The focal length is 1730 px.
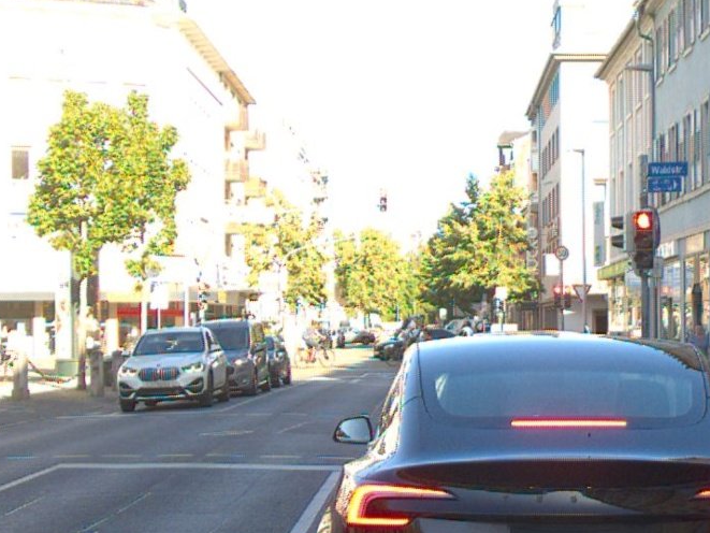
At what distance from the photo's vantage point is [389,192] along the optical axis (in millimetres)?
64770

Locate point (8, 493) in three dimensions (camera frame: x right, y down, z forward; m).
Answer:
(-3.23, 2.04, 16.57)

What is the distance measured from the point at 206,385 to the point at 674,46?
21880 millimetres

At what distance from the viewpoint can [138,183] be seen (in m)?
45.1

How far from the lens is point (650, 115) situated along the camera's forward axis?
56.2 metres

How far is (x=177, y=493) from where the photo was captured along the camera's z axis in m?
15.9

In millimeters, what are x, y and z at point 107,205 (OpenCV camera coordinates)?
(-6272, -1467, 45176)

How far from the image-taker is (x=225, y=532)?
505 inches

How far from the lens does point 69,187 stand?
147 ft

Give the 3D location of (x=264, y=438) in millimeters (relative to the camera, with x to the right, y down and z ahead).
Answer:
(-1205, 2206, 23462)

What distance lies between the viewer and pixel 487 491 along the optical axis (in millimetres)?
5740

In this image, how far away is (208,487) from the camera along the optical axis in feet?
54.2

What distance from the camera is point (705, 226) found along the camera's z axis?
1747 inches
